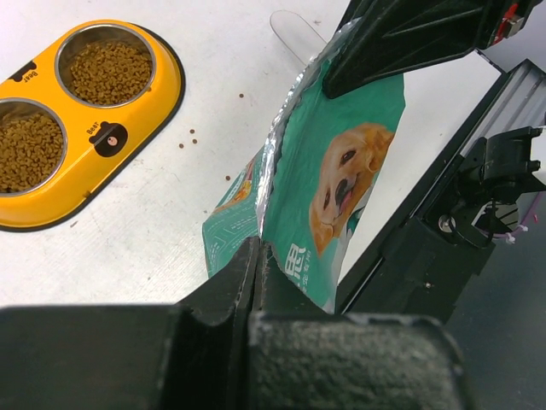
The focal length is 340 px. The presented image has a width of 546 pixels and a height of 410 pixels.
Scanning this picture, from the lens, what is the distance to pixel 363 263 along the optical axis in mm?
521

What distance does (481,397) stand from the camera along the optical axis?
49.8 cm

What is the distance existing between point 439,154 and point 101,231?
557mm

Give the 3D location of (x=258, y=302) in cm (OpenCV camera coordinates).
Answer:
(-0.3, 2.2, 8.0)

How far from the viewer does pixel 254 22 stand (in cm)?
58.1

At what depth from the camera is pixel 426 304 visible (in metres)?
0.514

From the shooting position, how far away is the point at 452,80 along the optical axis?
24.14 inches

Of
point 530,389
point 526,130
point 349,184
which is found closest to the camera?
point 349,184

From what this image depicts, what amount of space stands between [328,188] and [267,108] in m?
0.348

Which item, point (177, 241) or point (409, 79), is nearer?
point (177, 241)

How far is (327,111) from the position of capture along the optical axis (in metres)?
0.189

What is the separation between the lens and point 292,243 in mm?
189

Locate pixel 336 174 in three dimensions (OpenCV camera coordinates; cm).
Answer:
(4.7, -2.5, 24.2)

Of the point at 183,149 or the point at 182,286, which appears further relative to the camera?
the point at 183,149

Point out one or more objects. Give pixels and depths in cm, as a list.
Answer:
- tabletop [214,39]: 56.4 cm
- open dog-food bag [341,172]: 24.7 cm
- yellow feeder [163,102]: 50.2 cm

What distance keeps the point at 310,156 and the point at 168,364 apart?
169 mm

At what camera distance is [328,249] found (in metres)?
0.276

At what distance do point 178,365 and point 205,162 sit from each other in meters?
0.495
